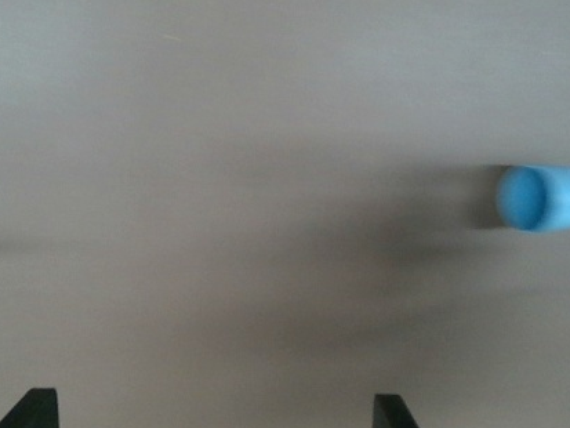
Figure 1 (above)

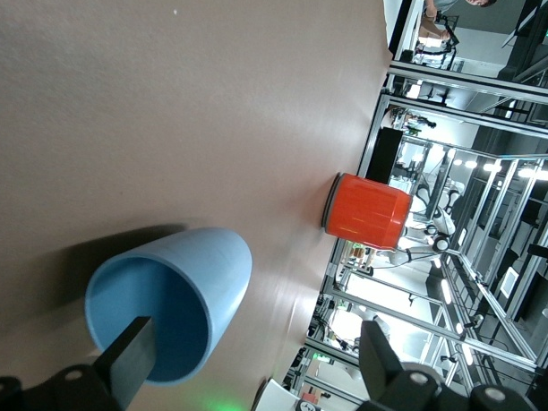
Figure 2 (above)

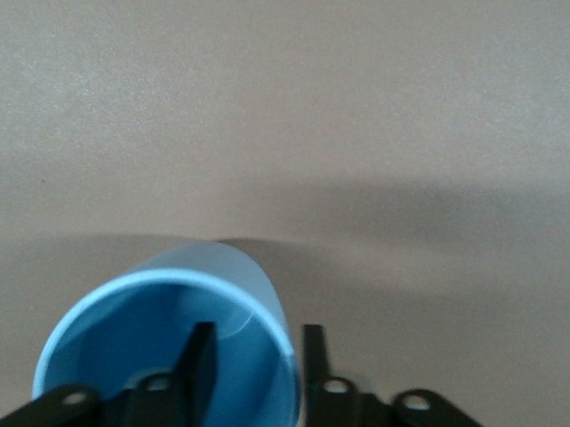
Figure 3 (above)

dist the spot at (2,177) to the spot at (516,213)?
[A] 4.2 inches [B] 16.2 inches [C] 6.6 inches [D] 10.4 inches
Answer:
D
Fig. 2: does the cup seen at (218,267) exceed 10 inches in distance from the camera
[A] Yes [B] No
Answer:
B
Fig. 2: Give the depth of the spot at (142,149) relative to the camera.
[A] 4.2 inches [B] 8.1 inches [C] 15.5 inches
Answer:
B
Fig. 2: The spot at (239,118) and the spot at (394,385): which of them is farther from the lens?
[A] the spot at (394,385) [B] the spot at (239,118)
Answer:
B
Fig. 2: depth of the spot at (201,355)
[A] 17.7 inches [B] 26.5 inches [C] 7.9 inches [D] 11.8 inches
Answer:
C
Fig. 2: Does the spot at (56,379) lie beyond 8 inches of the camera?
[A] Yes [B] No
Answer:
B
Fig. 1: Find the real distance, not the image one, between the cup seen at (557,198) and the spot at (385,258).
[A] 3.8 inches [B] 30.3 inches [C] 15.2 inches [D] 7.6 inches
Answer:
D
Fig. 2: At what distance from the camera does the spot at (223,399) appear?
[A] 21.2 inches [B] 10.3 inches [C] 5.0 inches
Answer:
A
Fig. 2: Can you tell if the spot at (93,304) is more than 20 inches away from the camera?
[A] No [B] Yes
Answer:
A
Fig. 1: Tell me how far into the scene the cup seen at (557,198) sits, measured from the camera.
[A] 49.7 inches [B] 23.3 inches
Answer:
B
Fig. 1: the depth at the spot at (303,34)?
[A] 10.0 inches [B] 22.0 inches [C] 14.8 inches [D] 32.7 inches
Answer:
B
